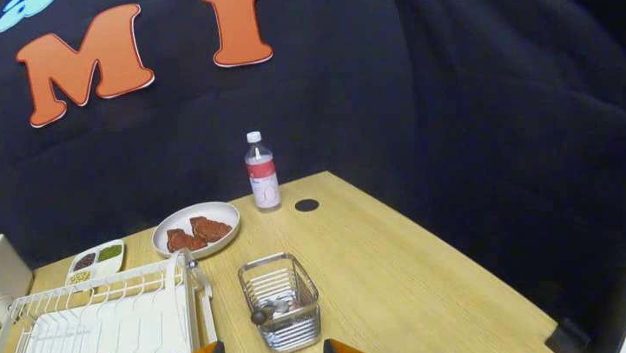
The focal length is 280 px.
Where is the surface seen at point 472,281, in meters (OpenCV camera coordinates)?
(0.253, 0.164, 0.358)

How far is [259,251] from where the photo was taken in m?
0.47

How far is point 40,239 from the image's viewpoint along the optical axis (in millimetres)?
501

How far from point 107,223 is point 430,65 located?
1.06 metres

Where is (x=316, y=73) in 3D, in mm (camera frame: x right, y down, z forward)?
(19, -326, 737)

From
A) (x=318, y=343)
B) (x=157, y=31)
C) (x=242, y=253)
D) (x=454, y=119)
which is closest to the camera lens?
(x=318, y=343)

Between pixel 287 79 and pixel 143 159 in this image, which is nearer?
pixel 143 159

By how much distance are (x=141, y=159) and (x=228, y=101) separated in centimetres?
26.9

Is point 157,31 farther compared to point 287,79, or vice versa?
point 287,79

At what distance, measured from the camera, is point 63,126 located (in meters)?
0.48

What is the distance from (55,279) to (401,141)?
1.05 meters

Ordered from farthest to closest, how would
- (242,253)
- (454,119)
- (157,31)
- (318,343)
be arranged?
(454,119)
(157,31)
(242,253)
(318,343)

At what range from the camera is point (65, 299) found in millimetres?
330

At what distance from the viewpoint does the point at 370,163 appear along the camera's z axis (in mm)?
880

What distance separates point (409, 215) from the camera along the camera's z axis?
99.6 cm

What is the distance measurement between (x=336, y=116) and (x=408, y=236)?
0.46 metres

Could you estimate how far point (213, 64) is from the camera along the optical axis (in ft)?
2.02

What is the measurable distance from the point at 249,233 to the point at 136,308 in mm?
267

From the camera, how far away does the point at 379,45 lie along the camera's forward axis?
76.1cm

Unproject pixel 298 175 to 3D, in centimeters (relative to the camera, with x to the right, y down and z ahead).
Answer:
(-4.2, -0.5, 81.7)

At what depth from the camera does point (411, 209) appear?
38.88 inches

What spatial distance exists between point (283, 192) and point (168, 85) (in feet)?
1.36

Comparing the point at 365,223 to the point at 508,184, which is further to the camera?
the point at 508,184
